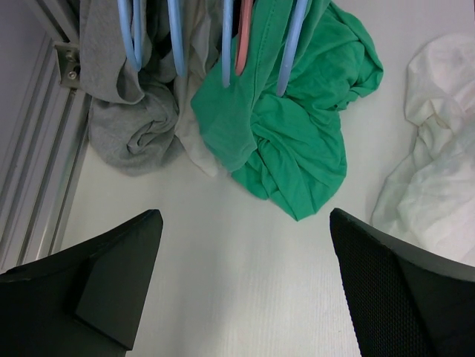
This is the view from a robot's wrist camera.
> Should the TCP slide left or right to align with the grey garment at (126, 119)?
left
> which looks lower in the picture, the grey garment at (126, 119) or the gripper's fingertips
the gripper's fingertips
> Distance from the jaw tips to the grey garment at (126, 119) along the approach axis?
about 209 millimeters
